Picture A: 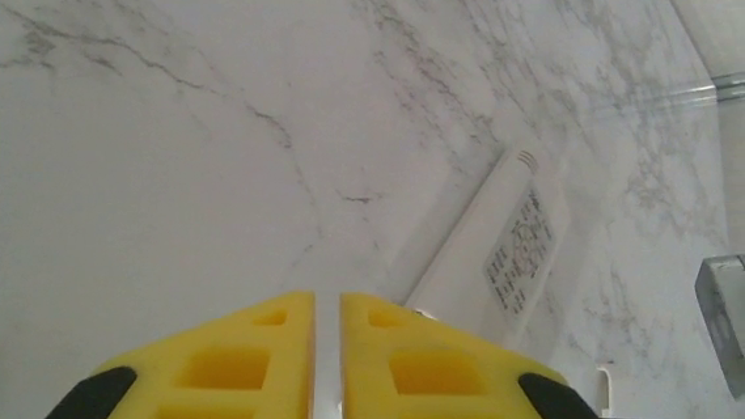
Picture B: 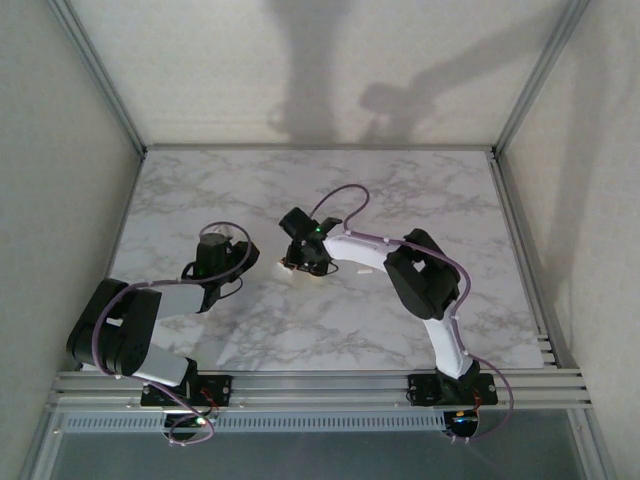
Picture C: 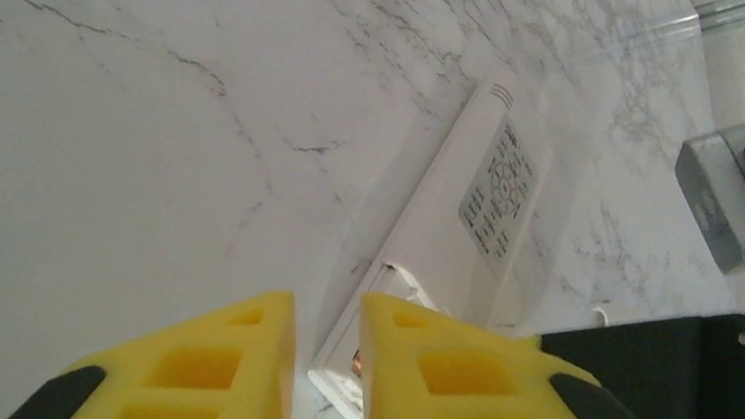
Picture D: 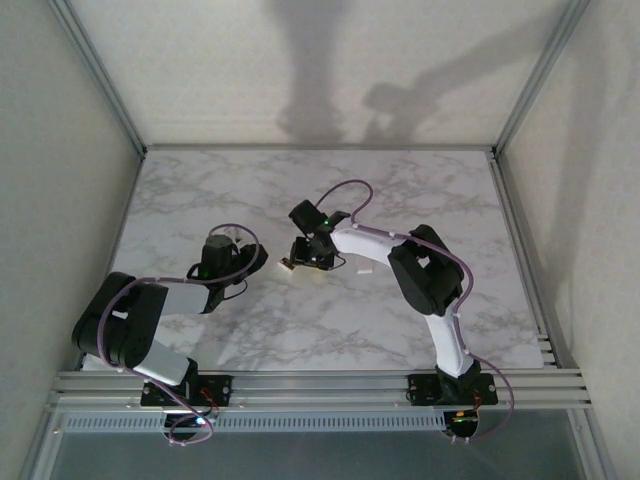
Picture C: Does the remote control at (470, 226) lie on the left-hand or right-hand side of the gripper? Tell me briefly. Easy: right.
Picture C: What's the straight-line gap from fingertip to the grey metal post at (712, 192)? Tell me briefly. 15.1 cm.
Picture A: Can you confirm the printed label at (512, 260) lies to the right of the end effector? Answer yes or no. yes
